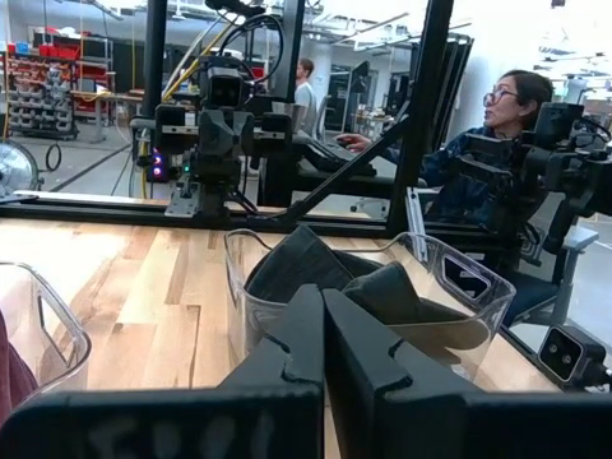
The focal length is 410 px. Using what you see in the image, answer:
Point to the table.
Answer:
[151, 287]

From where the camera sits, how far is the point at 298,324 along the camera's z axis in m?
0.08

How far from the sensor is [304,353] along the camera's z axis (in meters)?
0.07

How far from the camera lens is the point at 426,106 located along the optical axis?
2.528 ft

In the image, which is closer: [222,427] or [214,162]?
[222,427]

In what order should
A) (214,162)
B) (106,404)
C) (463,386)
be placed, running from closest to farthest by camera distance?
(106,404)
(463,386)
(214,162)

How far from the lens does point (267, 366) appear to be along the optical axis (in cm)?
6.5

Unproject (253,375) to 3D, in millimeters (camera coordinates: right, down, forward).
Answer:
(-8, 22, 62)

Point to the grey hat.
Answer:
[360,287]

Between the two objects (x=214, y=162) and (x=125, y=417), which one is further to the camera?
(x=214, y=162)

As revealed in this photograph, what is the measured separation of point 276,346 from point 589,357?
1.735 ft

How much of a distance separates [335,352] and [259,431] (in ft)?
0.17

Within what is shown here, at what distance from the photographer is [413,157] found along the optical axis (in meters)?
0.80

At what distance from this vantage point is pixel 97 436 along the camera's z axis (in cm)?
3.5

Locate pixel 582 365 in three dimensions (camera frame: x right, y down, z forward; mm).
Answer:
(312, 154, 476)

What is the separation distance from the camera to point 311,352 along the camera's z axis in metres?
0.07

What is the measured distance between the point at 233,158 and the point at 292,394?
2.373 ft

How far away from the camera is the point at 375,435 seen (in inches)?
2.53

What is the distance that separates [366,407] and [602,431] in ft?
0.12
